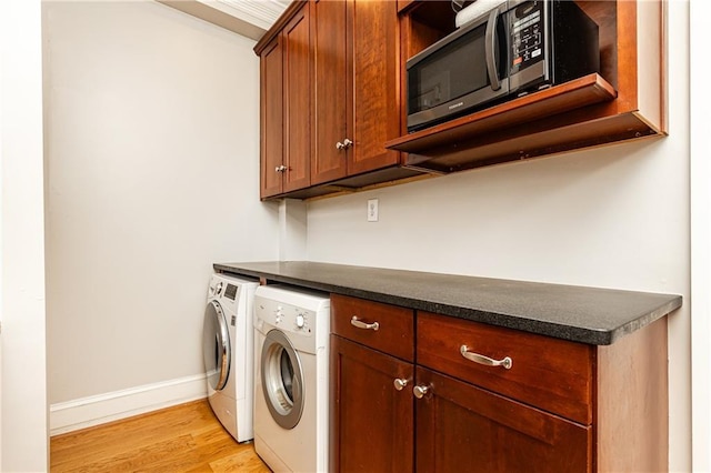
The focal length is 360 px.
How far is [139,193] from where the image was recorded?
225 centimetres

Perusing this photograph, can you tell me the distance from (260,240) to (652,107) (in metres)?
2.35

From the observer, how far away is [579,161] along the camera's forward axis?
1286 millimetres

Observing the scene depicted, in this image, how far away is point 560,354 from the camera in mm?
743

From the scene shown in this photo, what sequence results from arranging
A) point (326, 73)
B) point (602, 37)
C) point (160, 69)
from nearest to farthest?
point (602, 37)
point (326, 73)
point (160, 69)

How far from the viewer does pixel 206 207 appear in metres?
2.49

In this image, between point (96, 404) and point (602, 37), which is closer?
point (602, 37)

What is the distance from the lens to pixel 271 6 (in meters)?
2.49

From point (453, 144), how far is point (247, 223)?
5.72 ft

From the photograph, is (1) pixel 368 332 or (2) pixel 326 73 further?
(2) pixel 326 73

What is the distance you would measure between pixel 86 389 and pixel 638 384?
262 cm

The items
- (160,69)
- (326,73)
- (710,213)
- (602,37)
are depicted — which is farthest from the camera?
(160,69)

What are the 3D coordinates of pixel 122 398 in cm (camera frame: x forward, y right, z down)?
(216, -141, 98)

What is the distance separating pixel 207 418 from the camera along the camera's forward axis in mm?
2152

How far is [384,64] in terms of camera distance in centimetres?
159

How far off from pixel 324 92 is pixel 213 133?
100 cm

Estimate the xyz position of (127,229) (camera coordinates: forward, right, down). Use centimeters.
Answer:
(221, -141, -4)

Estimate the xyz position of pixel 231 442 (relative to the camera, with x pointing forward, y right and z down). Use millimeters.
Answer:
(1883, -654, 1088)

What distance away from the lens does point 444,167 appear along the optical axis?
1664mm

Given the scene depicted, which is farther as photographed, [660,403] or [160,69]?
[160,69]

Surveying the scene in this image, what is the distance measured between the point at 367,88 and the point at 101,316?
202 cm

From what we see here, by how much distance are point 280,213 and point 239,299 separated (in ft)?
3.39

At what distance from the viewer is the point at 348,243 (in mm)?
2338
